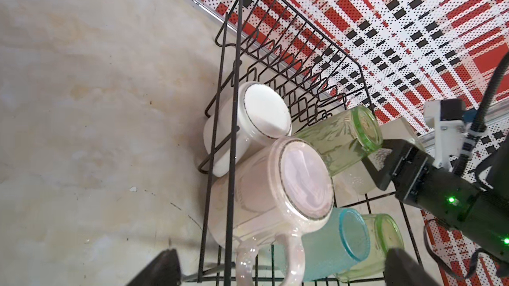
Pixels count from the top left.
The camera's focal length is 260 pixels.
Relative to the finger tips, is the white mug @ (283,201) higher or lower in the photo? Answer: higher
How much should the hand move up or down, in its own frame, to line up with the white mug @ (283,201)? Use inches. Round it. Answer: down by 3
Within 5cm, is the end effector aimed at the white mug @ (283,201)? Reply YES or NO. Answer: NO
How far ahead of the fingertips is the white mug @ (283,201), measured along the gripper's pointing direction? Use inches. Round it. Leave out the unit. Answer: 4
